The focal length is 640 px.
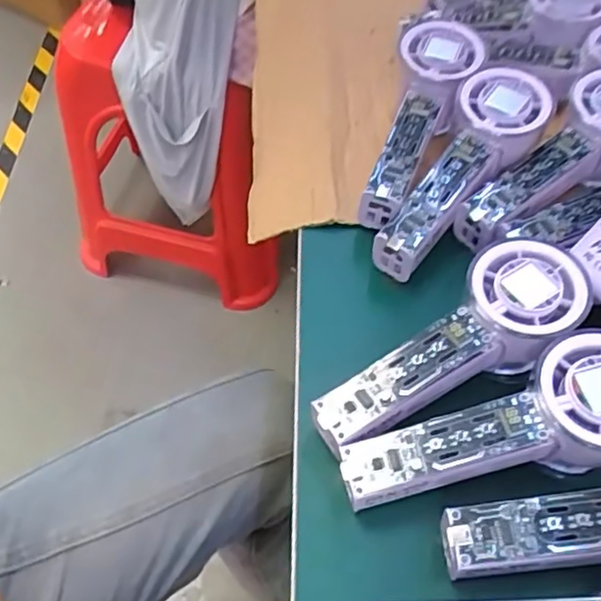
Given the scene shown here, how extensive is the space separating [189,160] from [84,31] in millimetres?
289

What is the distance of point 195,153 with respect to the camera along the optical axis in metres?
0.998

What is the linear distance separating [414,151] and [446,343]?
0.142m

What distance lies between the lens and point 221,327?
1.314 m

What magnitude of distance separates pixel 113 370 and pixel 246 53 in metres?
0.775

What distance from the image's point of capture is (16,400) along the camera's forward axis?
1409mm

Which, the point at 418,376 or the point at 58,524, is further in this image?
the point at 58,524

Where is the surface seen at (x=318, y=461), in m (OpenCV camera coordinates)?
(0.009, 0.082, 0.326)

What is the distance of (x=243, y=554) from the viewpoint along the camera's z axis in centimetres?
66.0

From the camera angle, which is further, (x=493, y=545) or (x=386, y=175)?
(x=386, y=175)

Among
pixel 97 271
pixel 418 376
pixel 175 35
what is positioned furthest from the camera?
pixel 97 271

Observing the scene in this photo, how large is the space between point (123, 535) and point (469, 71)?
39.8cm

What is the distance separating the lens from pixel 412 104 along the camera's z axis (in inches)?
16.12

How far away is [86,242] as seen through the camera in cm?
132.5

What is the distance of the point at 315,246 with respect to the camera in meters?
0.415

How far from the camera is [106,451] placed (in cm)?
51.4

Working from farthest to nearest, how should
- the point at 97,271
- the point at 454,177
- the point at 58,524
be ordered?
the point at 97,271
the point at 58,524
the point at 454,177

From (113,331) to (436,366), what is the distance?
1156 mm

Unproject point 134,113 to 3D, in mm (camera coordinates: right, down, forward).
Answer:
(-260, -293, 997)

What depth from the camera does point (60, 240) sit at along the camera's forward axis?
1.353 m

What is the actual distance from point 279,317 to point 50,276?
0.497 meters

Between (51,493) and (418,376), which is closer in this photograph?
(418,376)

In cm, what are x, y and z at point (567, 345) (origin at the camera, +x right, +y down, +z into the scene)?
(12.4, 2.1, 29.6)
